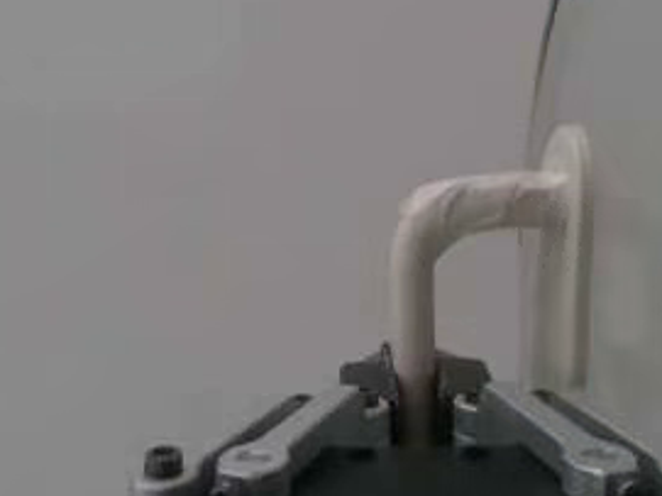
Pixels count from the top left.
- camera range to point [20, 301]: 64.0 cm.
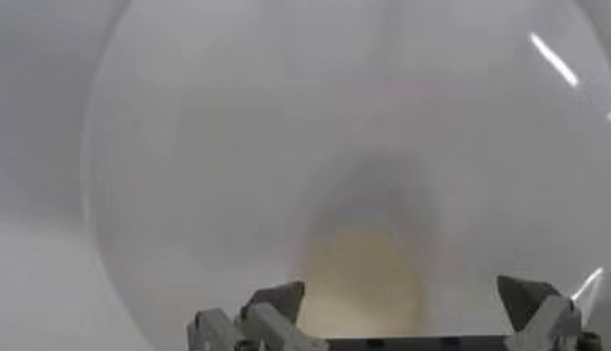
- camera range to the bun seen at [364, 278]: 31.5 cm.
